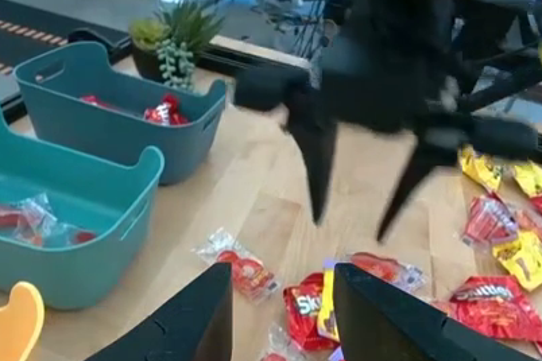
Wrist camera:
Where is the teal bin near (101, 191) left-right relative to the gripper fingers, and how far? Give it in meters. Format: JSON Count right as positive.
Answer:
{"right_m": -0.146}
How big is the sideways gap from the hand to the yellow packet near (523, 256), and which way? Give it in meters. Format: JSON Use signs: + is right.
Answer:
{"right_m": 0.267}
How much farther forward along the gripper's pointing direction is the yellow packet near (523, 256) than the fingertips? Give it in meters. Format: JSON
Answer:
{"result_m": 0.302}
